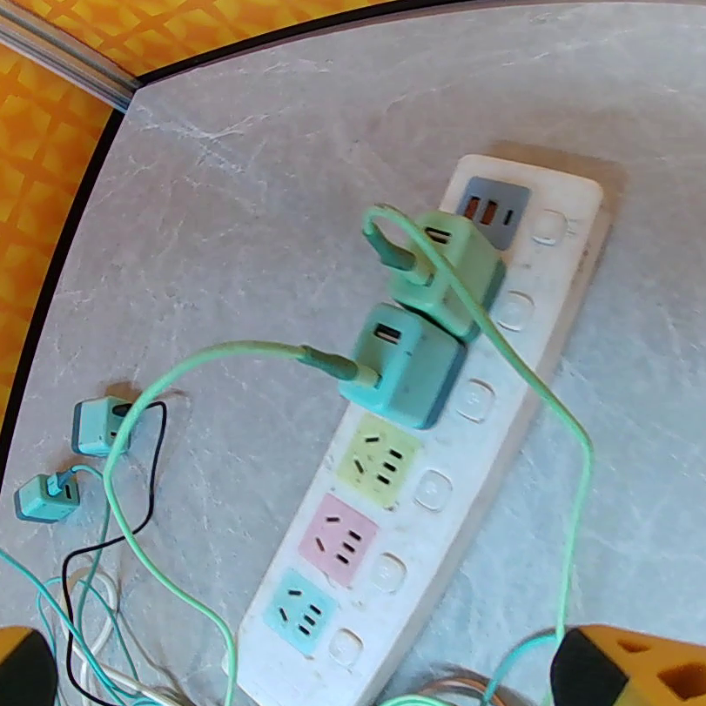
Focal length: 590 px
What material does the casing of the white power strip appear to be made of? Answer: The casing appears to be made of plastic.
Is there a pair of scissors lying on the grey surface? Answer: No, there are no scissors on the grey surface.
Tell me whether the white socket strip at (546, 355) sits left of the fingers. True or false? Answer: false
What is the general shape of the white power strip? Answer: The power strip is a long, roughly rectangular bar.
